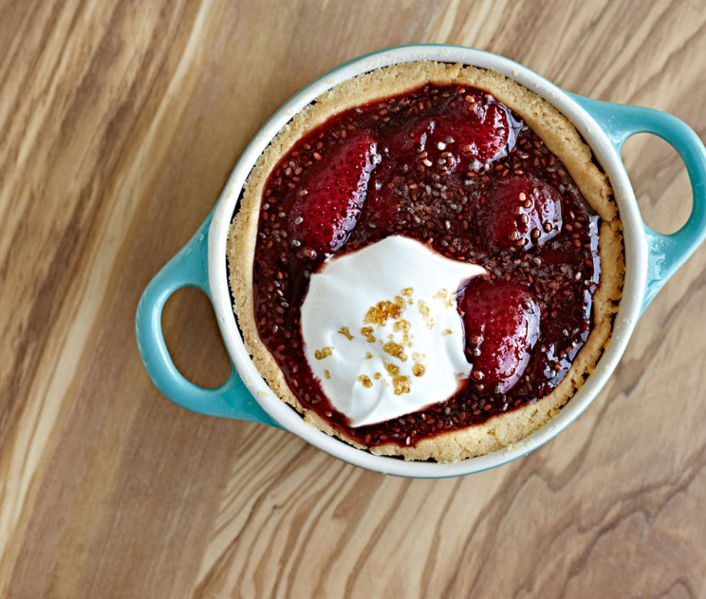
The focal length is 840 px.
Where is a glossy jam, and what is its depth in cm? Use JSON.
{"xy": [445, 229], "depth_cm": 21.1}
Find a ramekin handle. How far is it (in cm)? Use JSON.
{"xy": [160, 356], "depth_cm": 21.5}
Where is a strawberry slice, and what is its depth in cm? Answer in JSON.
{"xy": [334, 194], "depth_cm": 20.7}
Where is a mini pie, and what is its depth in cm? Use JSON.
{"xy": [459, 211], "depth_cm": 21.1}
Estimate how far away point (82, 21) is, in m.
0.23
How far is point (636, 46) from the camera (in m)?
0.24
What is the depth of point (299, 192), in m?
0.21
